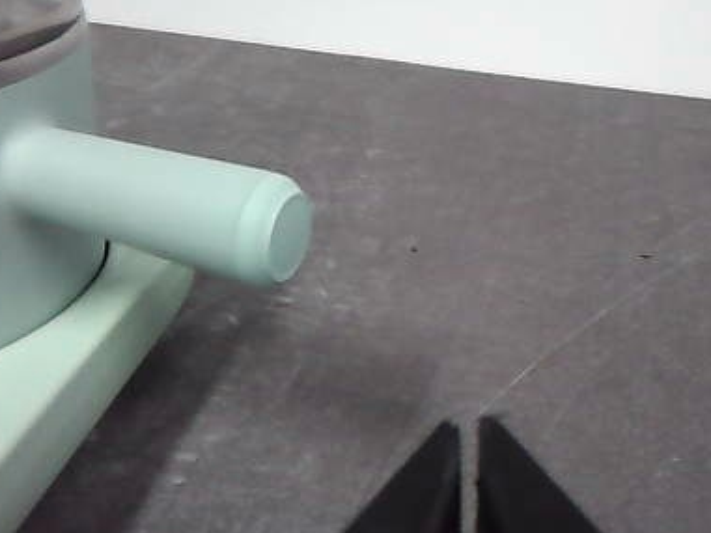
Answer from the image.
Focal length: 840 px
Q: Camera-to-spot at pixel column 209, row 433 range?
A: 32.6 centimeters
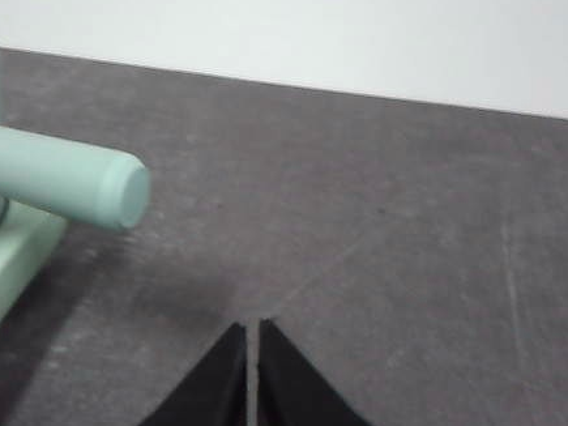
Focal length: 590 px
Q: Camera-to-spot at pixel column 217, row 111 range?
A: 61.8 centimeters
